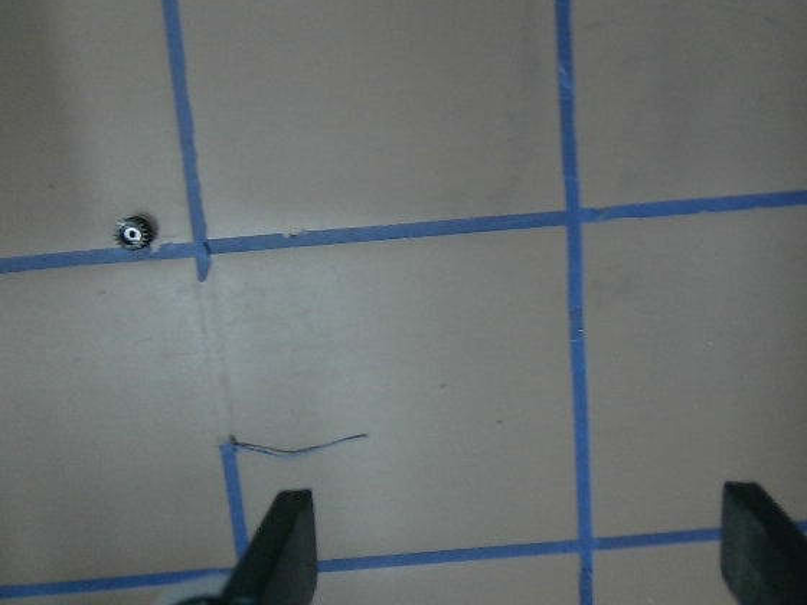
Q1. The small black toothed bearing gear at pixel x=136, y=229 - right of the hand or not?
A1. Nope

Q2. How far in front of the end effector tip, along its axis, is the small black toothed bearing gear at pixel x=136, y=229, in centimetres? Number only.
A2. 28.0

